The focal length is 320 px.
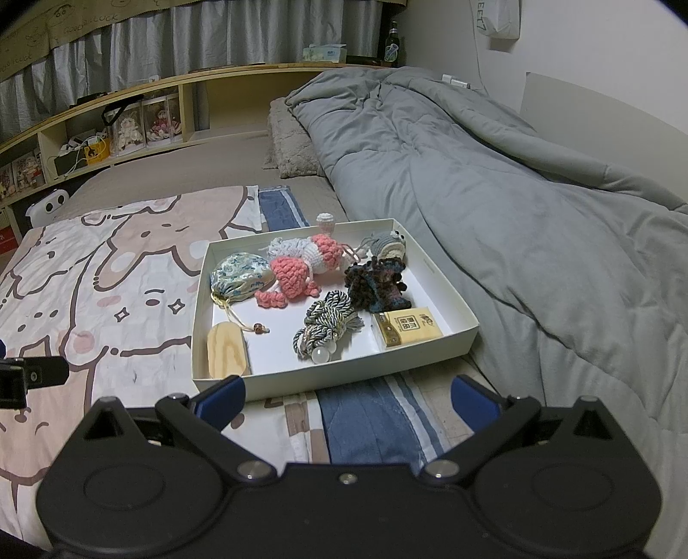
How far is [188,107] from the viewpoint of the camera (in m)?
1.044

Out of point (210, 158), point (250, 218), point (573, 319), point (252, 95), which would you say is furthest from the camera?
point (252, 95)

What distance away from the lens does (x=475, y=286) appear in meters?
0.383

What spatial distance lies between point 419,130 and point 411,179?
0.687 ft

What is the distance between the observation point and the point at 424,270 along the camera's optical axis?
45.9cm

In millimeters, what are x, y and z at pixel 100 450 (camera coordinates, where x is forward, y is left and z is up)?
(48, 56, -34)

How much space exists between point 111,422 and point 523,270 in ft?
1.228

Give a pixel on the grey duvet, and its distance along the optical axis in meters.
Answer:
[516, 194], 0.439 meters

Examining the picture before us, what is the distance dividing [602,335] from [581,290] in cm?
6.1

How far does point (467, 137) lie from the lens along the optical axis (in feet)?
2.294

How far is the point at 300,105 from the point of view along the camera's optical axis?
0.828 m

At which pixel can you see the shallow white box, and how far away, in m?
(430, 275), 0.446 m

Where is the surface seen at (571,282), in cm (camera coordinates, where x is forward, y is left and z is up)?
(29.3, -24.1, 1.7)

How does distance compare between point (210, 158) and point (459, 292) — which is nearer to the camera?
point (459, 292)

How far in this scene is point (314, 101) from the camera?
0.806 metres

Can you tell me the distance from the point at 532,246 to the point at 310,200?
0.546m

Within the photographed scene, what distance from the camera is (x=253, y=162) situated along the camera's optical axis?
95.9 cm

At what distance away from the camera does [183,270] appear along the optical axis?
1.595 ft

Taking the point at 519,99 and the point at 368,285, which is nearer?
the point at 368,285
